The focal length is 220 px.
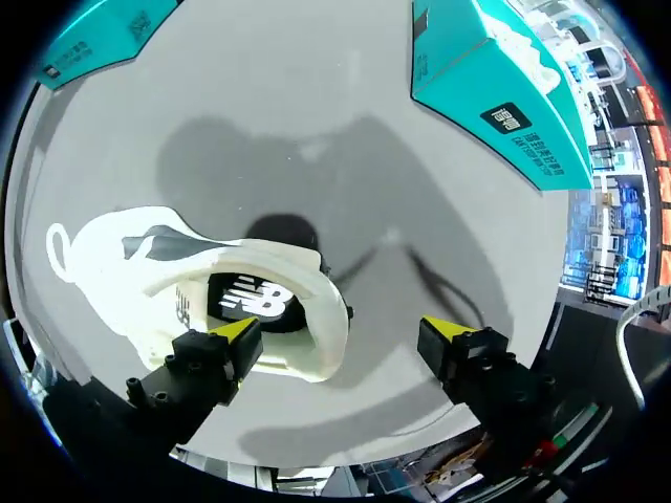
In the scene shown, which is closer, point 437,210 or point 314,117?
point 314,117

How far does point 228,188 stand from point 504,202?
0.386 metres

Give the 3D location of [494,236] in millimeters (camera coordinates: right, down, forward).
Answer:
(239, -9, 278)

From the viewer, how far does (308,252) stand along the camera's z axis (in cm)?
21.3

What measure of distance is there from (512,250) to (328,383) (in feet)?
1.161

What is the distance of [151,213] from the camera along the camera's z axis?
0.167 m

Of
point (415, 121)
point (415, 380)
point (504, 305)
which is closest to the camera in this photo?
point (415, 121)

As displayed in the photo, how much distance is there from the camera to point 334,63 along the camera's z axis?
199 mm

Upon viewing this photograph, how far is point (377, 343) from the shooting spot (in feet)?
0.797

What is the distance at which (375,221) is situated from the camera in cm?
22.7

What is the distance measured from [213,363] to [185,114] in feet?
0.775

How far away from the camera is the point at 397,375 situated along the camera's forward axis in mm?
257

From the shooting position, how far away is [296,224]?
0.208 meters

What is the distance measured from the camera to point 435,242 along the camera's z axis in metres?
0.249

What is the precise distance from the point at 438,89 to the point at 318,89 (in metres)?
0.137

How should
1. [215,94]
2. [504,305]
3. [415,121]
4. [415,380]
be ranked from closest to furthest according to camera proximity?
[215,94] < [415,121] < [415,380] < [504,305]

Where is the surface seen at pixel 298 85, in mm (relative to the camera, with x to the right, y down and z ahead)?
(-42, -168, 193)

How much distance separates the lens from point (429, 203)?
0.796 feet

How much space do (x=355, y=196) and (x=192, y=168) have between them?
169mm

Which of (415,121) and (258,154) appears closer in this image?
(258,154)

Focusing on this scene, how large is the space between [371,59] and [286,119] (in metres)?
0.145

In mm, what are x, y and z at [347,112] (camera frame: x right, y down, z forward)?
(11, -138, 209)

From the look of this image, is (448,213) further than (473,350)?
Yes
